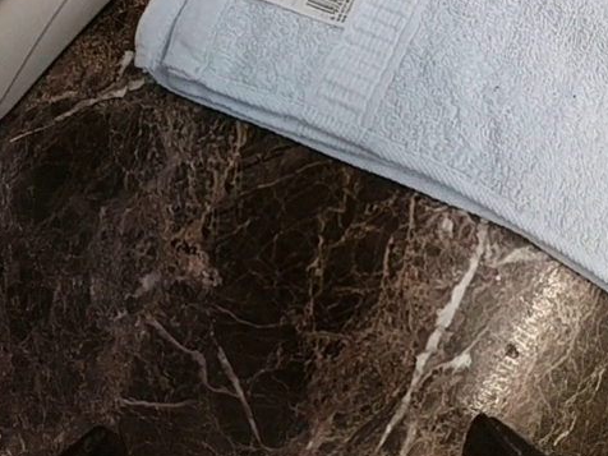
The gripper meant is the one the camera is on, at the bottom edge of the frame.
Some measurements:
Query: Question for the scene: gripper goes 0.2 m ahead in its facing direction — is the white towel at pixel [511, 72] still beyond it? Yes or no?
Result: no
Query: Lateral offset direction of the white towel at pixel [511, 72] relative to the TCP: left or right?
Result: right
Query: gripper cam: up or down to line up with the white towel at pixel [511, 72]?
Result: up
